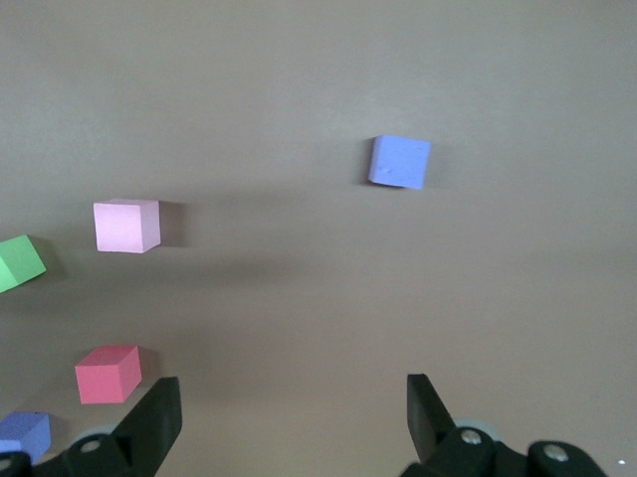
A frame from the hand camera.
What's the image-vertical offset of the pink cube located at x=126, y=224 from the gripper's line in the wrist camera, in centimetres?
Answer:
4.2 up
how far in front of the tool tip is the pink cube located at x=126, y=224, along the approach
Measure in centimetres.
Answer:
33.3
Lateral offset direction of the pink cube located at x=126, y=224 relative to the TCP: left or right?
Answer:
left
